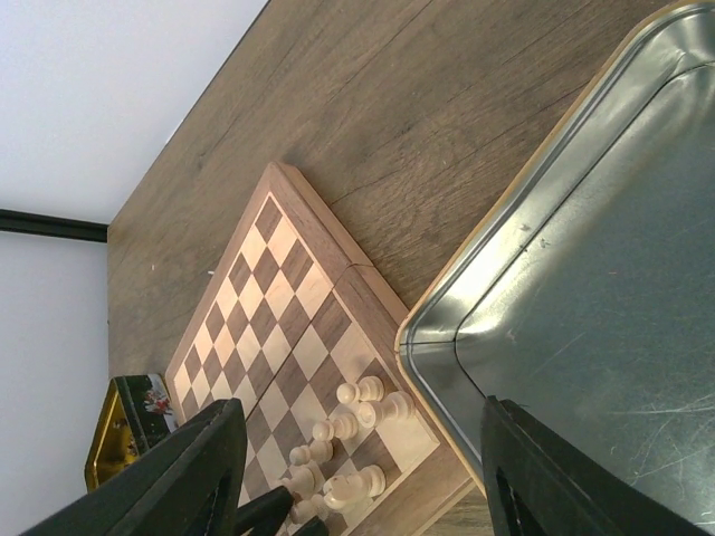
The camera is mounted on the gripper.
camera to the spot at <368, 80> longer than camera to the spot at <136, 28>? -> No.
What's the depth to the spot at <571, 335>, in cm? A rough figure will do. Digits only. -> 21
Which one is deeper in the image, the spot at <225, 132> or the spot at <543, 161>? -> spot at <225, 132>
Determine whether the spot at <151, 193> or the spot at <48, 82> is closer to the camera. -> spot at <48, 82>
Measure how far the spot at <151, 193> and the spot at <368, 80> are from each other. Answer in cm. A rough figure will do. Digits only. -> 46
